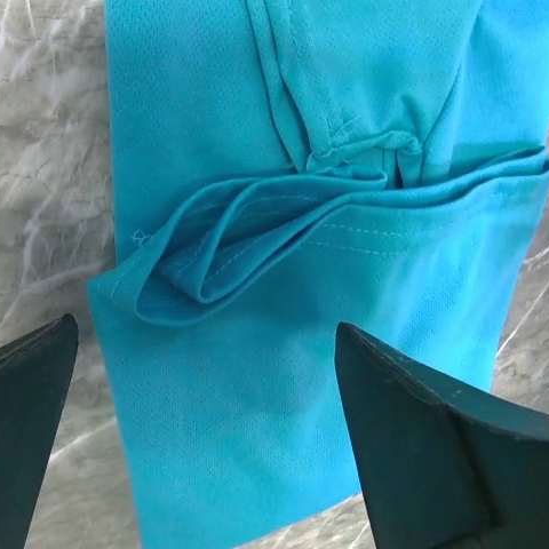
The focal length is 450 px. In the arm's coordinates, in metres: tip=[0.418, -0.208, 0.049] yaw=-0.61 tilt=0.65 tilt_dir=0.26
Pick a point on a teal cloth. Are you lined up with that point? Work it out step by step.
Teal cloth: pixel (329, 162)
Where the gripper would land if lowered vertically: (200, 326)
Offset right in the image ≈ 0.057 m
Offset up in the image ≈ 0.050 m
Image right, in the arm's axes = (cos(yaw), sin(yaw)) = (cos(-0.61), sin(-0.61)) = (0.820, -0.573)
Image up, in the arm's axes = (-sin(yaw), cos(yaw)) = (0.573, 0.820)
Move = offset right × image right + offset up × image up = 0.057 × (0.820, -0.573) + 0.050 × (0.573, 0.820) = (0.075, 0.008) m
New position = tip + move = (0.418, -0.208) + (0.075, 0.008) = (0.493, -0.200) m
Length of the move = √(0.075² + 0.008²) = 0.075 m
Lined up (within 0.02 m)? 0.075 ≥ 0.02, so no
